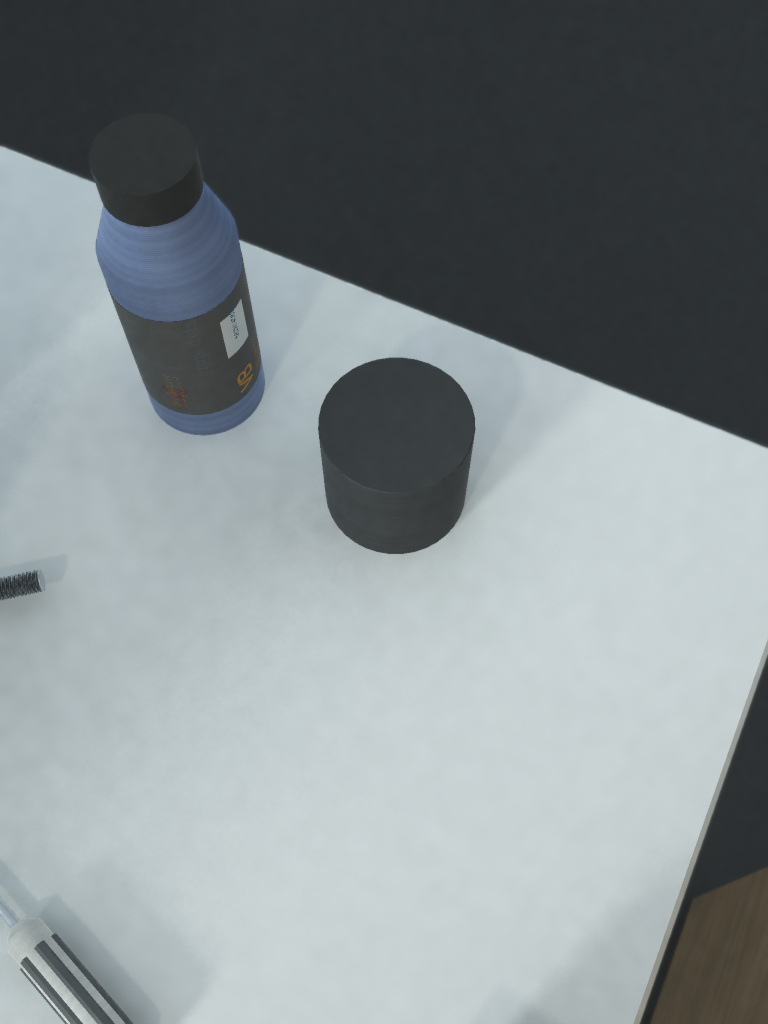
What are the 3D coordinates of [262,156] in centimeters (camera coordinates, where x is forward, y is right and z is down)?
(155.3, -17.2, -50.4)

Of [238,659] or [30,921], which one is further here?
[238,659]

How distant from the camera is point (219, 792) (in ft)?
1.148

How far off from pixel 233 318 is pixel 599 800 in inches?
7.65

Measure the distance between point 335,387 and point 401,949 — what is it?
0.176m

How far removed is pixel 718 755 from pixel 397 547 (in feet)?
0.412

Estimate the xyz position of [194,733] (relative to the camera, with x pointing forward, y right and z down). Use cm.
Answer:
(35.8, -6.2, 7.2)

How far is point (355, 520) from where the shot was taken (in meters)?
0.369

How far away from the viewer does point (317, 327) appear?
42.6 cm

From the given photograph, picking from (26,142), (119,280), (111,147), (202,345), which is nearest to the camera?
(111,147)

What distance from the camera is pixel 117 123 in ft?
1.018

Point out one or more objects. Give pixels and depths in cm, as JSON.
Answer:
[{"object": "bottle", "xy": [176, 275], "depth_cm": 32.5}]

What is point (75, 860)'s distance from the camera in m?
0.341

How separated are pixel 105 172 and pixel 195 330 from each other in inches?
2.36

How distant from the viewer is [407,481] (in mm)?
343

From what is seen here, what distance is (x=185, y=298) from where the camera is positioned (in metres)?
0.332

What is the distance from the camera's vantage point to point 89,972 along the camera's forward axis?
32.1 cm

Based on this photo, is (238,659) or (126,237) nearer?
(126,237)
